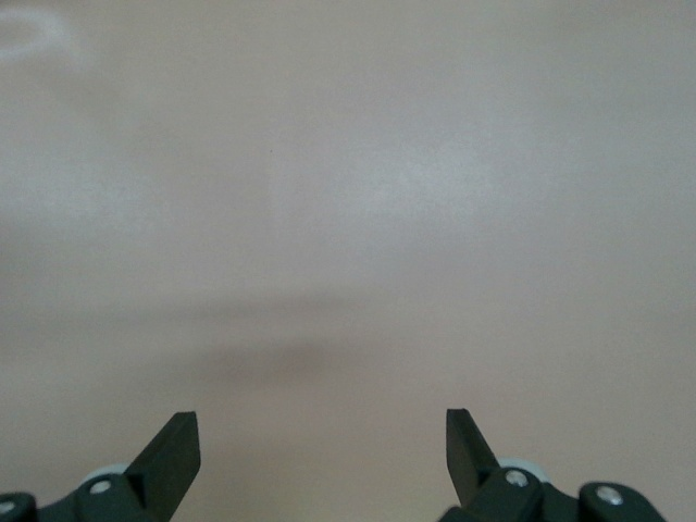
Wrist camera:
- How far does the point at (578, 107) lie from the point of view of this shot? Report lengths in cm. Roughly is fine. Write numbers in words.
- sixty-two centimetres
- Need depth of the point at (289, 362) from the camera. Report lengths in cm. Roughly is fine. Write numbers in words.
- sixty-six centimetres
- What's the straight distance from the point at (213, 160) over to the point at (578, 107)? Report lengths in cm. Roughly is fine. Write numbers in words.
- fifty-five centimetres
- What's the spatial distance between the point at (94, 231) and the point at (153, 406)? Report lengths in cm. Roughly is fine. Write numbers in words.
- twenty-nine centimetres
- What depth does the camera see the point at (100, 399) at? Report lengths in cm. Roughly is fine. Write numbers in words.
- sixty-seven centimetres
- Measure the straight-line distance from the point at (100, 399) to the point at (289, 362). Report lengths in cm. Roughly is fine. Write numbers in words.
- thirty-one centimetres
